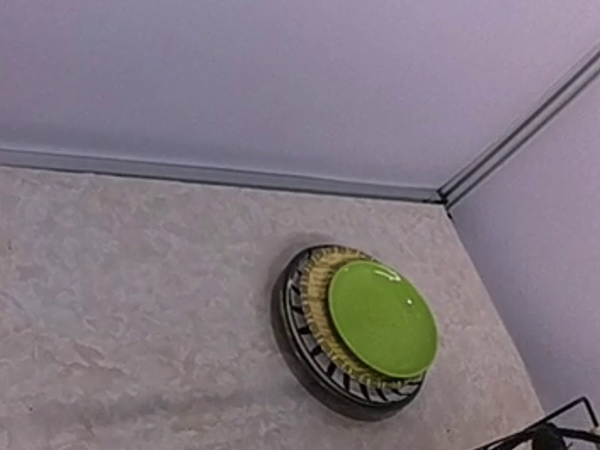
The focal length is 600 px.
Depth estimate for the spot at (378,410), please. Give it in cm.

62.3

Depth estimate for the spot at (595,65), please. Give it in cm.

85.7

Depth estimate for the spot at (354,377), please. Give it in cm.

60.5

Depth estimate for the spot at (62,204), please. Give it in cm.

55.5

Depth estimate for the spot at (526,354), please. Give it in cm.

95.4

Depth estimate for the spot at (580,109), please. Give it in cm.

89.9

